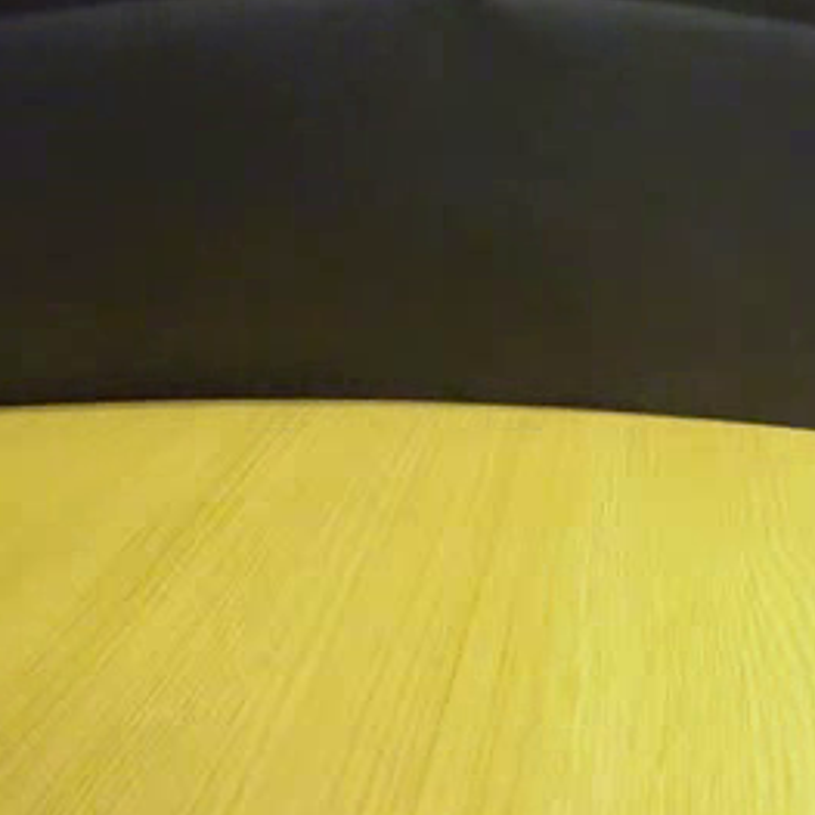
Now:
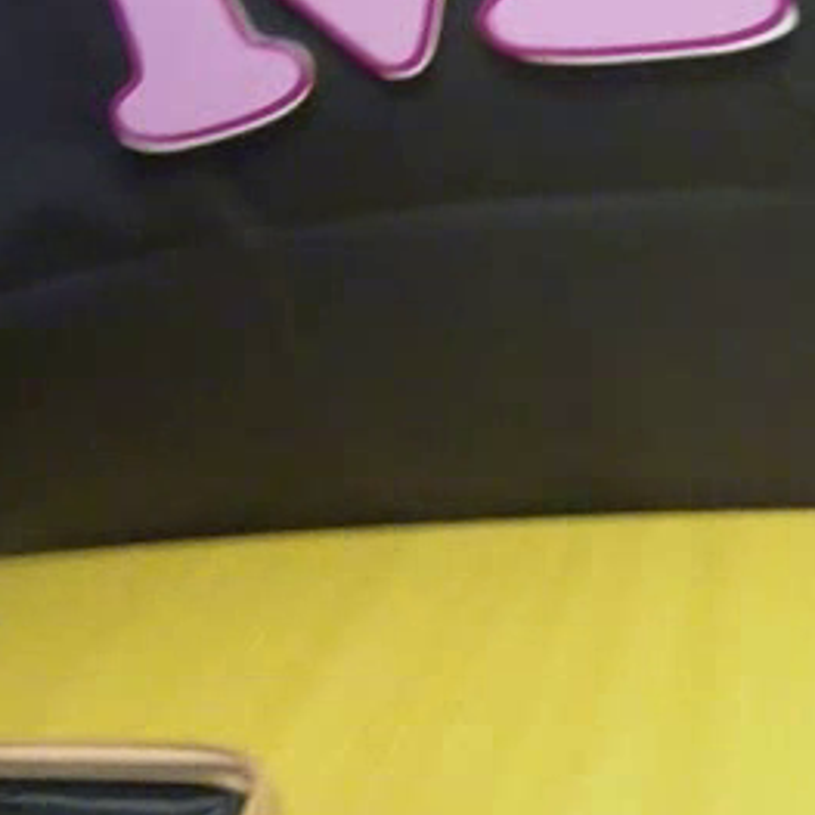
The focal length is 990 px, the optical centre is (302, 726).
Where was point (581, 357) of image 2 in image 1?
[100, 203]
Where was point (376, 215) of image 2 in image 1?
out of view
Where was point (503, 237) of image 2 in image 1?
[13, 60]
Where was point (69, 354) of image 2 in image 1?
out of view
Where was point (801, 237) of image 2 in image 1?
[371, 43]
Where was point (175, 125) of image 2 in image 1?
out of view
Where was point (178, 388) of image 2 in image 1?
out of view
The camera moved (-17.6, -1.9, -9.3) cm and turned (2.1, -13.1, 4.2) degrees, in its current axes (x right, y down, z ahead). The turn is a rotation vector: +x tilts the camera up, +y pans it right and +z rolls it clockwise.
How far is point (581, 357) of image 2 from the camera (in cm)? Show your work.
Match in image 1: (100, 203)
Lens distortion: too large to triangulate
Depth by eye ≈ 50.5 cm
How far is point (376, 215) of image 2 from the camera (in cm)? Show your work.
Match in image 1: out of view, so can't triangulate
Depth by eye ≈ 46.1 cm
